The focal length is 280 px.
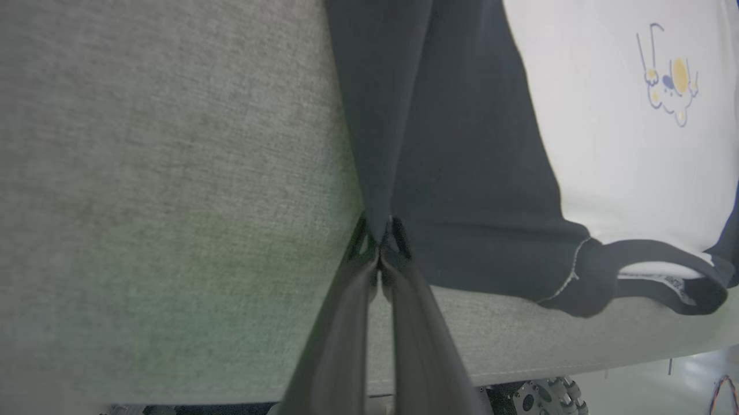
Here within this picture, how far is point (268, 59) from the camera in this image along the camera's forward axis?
3.48 inches

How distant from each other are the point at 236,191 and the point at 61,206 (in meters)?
0.045

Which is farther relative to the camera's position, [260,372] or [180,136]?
[260,372]

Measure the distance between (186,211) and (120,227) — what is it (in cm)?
1.8

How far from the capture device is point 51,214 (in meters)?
0.074

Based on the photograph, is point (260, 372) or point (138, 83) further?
point (260, 372)

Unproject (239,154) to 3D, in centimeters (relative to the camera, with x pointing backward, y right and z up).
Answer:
(-8.9, -4.0, 1.3)

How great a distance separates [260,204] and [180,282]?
0.113 feet

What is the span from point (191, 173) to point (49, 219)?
0.038 m

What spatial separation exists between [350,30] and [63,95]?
0.084m

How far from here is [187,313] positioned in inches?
3.56

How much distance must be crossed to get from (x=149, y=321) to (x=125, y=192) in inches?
1.61

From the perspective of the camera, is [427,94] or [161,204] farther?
[427,94]

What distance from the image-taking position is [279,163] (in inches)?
3.66

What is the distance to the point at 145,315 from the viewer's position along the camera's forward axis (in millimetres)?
86

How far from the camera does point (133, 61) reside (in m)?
0.076

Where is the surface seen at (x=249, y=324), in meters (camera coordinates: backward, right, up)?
(-0.098, -0.041, -0.045)

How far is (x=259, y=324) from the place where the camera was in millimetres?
100

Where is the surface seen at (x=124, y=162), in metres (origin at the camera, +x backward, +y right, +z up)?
(-0.079, -0.069, 0.009)

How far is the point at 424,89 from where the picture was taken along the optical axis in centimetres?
10.8

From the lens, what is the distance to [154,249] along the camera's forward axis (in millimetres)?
84
